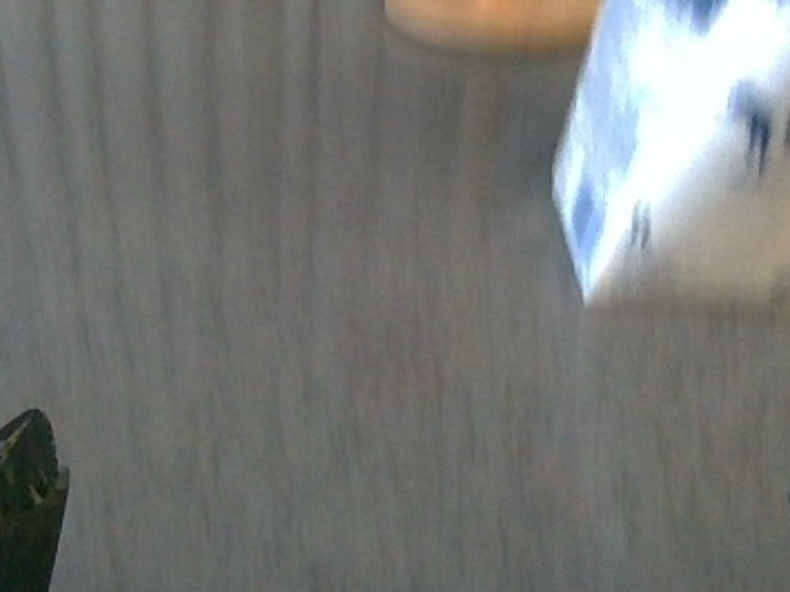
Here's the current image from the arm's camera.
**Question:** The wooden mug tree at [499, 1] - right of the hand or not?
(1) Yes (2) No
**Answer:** (1)

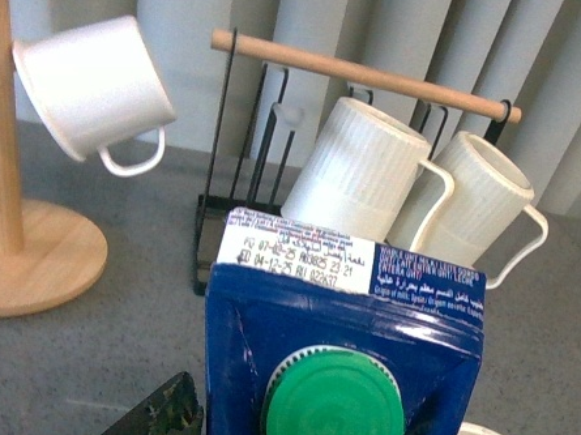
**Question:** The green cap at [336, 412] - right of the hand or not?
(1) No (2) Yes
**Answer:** (1)

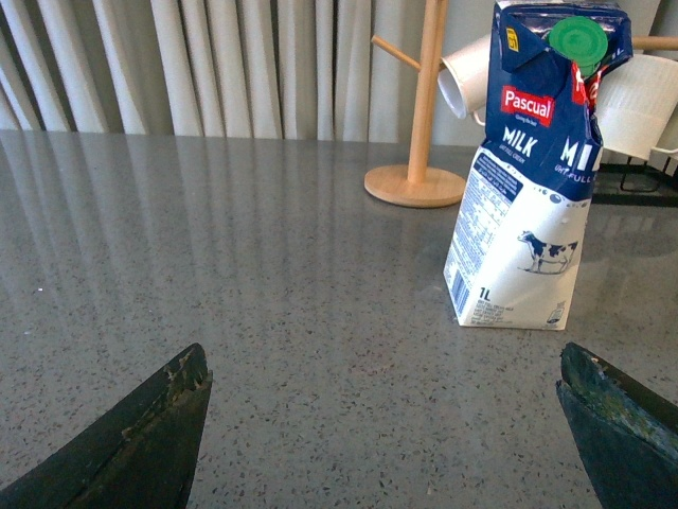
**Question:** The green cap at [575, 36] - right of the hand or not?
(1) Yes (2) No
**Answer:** (1)

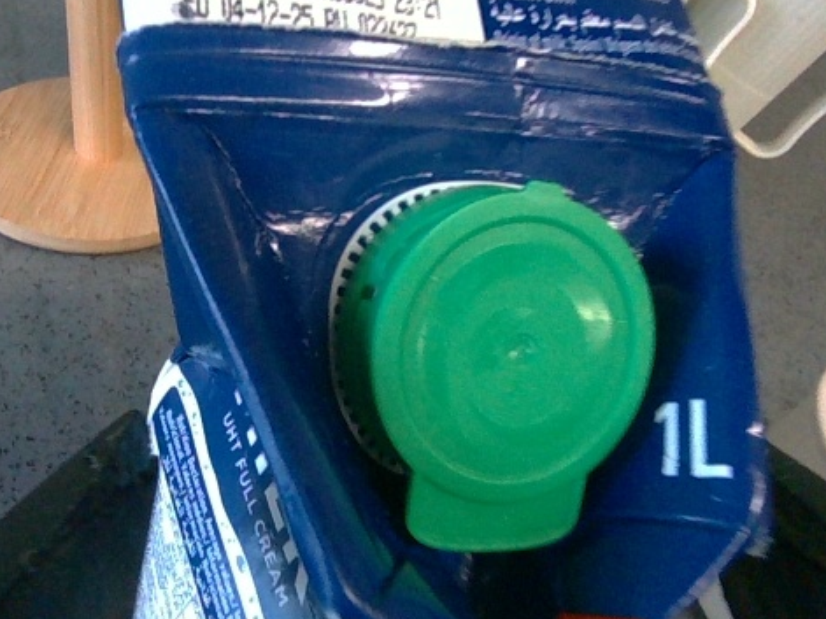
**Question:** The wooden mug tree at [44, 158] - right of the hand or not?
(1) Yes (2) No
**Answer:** (2)

